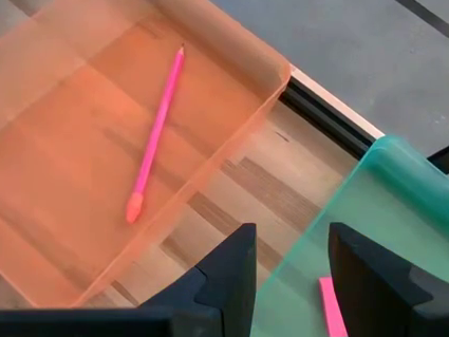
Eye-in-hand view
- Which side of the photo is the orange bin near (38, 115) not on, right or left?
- right
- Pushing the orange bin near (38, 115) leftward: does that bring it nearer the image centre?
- no
